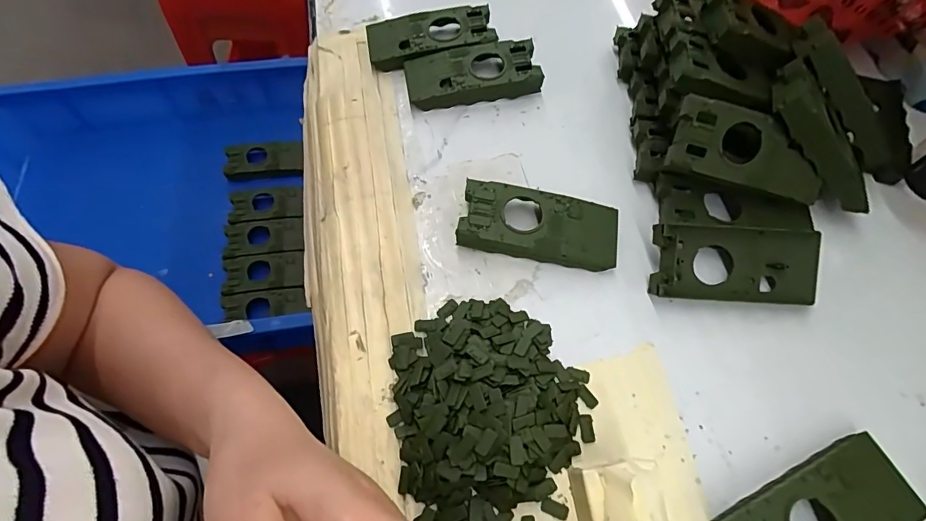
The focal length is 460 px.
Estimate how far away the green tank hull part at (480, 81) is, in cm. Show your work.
Endpoints: (406, 87), (539, 66)
Actual size ≈ 10.8 cm
Size in pixels = sqrt((539 - 406)^2 + (87 - 66)^2) = 135 px
Distance = focal length * actual size / size in pixels = 460 * 10.8 / 135 = 36.8 cm
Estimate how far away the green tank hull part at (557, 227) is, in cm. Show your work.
Endpoints: (459, 218), (617, 247)
Actual size ≈ 10.8 cm
Size in pixels = sqrt((617 - 459)^2 + (247 - 218)^2) = 161 px
Distance = focal length * actual size / size in pixels = 460 * 10.8 / 161 = 30.9 cm
